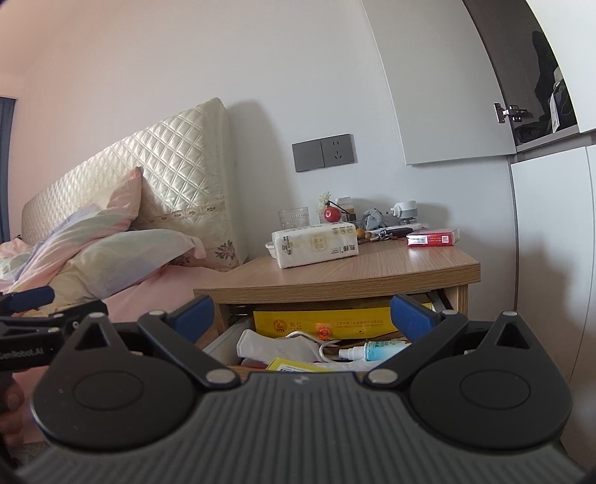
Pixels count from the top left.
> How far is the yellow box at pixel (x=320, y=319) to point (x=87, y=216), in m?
0.709 m
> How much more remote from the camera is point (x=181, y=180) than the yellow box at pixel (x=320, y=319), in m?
0.346 m
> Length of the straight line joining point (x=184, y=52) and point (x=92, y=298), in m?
0.949 m
